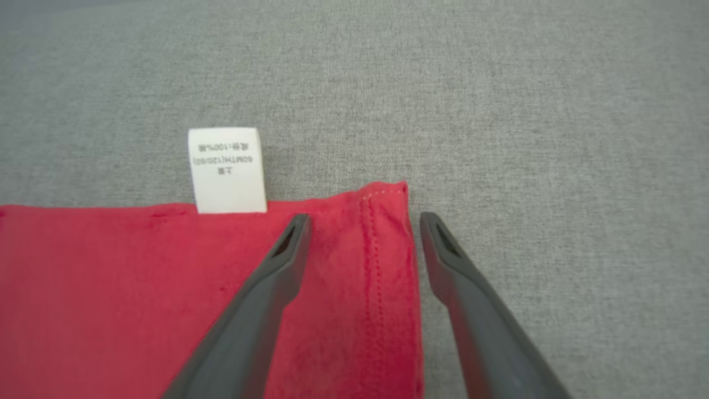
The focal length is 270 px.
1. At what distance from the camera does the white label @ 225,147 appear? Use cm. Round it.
10 cm.
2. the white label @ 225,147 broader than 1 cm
Yes.
